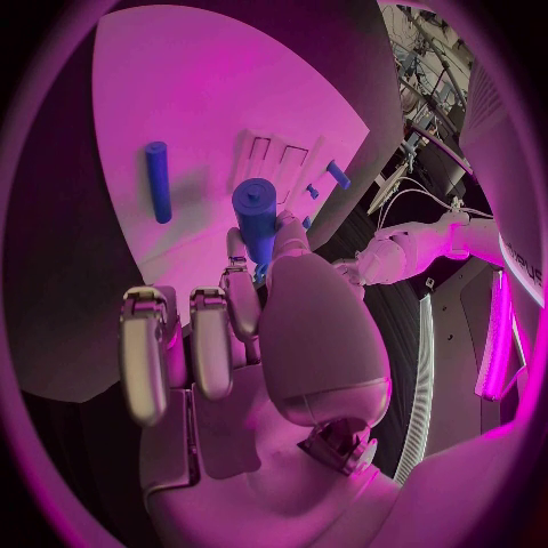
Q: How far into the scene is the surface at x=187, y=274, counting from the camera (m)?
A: I'd say 0.20 meters.
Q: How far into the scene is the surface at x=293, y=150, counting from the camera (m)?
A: I'd say 0.14 meters.
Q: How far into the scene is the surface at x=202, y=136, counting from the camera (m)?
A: I'd say 0.09 meters.
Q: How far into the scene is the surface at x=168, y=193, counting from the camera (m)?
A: I'd say 0.09 meters.
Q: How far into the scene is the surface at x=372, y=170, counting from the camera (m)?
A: I'd say 0.44 meters.
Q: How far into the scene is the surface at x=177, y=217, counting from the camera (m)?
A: I'd say 0.13 meters.
